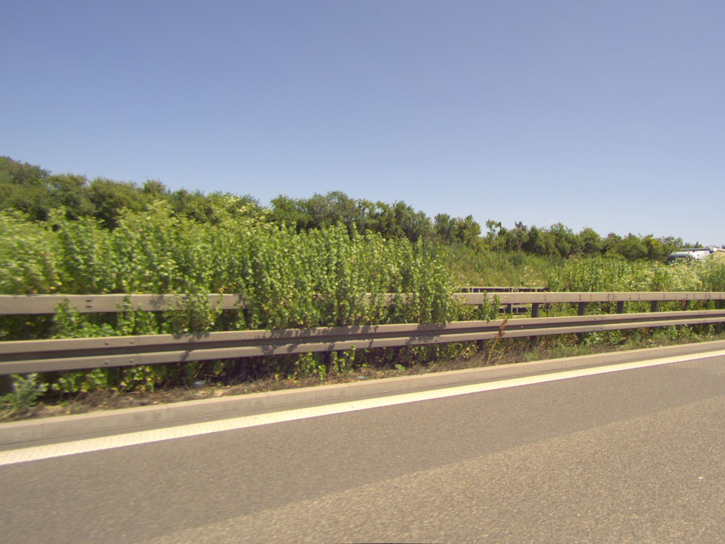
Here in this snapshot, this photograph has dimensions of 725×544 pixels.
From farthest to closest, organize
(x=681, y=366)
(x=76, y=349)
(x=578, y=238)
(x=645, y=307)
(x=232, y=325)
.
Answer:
(x=578, y=238)
(x=645, y=307)
(x=681, y=366)
(x=232, y=325)
(x=76, y=349)

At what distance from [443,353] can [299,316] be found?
2.52m

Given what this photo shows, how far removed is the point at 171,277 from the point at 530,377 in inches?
195

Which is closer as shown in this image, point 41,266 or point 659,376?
point 41,266

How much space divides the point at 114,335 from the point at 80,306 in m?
0.47

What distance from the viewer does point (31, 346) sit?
4.52 meters

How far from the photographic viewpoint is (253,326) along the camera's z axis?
550 cm

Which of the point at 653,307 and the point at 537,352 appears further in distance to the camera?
the point at 653,307

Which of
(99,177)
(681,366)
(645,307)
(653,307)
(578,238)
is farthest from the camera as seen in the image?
(578,238)

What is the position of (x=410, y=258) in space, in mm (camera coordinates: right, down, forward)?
(724, -199, 6669)

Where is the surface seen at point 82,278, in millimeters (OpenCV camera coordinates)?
(-2957, 68, 4945)

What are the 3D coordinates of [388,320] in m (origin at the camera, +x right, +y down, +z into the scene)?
(0.38, 0.67, 6.34)

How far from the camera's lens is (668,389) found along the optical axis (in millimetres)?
5644

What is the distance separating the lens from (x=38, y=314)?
5195 millimetres

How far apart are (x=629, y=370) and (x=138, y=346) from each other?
698 cm

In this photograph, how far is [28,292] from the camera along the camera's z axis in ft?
15.4

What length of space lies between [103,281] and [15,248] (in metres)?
1.04

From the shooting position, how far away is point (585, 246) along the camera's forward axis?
164 feet

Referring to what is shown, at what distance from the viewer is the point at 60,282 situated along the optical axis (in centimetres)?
501

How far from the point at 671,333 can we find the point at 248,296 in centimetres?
936

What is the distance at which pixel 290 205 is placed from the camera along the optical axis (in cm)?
3323

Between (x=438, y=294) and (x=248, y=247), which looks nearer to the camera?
(x=248, y=247)

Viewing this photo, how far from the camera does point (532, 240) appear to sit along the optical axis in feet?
149
